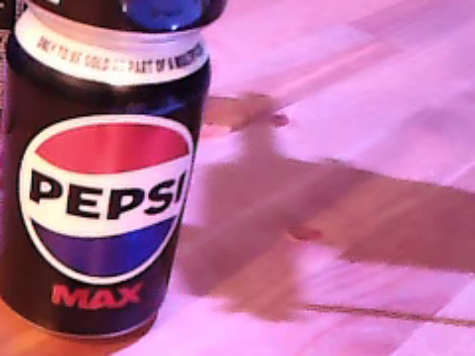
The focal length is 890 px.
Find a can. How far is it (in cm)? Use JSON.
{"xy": [101, 109], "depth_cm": 25.2}
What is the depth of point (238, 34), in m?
0.563
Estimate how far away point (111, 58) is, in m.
0.249
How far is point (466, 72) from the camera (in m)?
0.567
